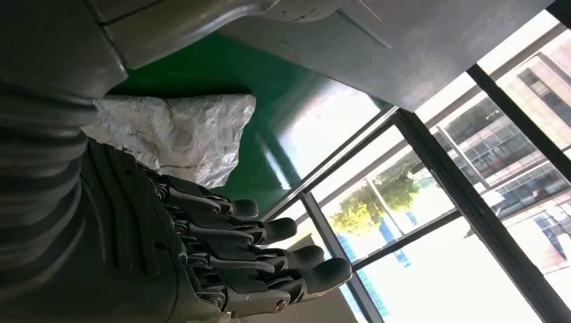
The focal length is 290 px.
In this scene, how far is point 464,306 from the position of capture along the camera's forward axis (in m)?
1.981

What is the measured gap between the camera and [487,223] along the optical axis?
1901mm

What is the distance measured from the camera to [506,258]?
1.826m

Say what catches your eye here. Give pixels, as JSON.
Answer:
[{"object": "green belt", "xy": [269, 114]}]

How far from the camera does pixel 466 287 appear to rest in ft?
6.502

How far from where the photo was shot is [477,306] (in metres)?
1.940
